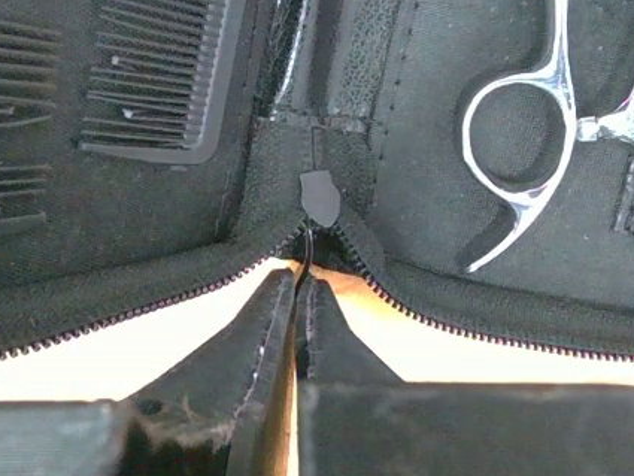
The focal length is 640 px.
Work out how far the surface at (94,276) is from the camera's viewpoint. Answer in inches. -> Its depth is about 4.3 inches.
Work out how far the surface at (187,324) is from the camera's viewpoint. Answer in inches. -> Its depth is about 6.3 inches.
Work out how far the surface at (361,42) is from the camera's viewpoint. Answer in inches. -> Its depth is about 5.1 inches.
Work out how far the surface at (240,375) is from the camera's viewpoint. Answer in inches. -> Its depth is about 3.5 inches.
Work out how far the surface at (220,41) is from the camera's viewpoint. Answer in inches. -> Its depth is about 4.5 inches.
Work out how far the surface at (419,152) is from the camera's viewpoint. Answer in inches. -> Its depth is about 5.3 inches.
